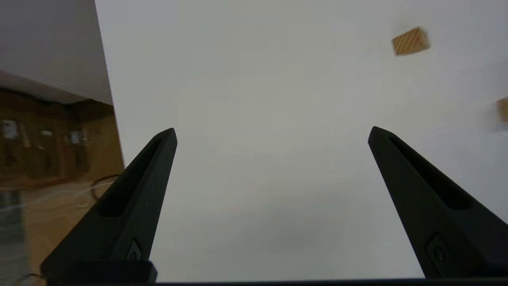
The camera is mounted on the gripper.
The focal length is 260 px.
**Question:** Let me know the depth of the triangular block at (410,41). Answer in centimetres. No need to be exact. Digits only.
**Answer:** 35

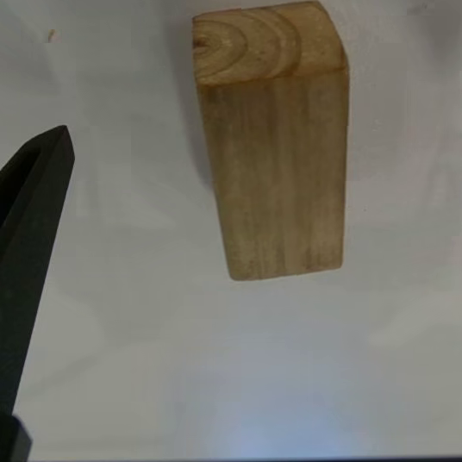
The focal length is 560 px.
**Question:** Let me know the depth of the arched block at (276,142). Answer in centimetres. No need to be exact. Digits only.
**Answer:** 11

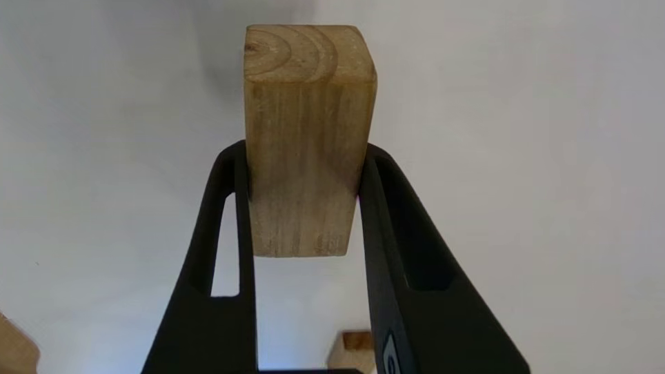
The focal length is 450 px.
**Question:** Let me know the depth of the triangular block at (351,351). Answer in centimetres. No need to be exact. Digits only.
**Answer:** 31

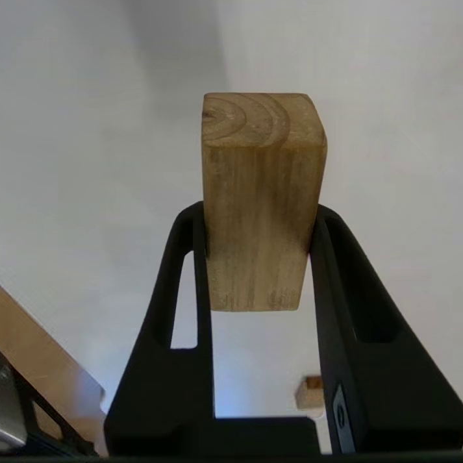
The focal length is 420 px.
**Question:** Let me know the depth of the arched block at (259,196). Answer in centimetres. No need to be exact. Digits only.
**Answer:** 10

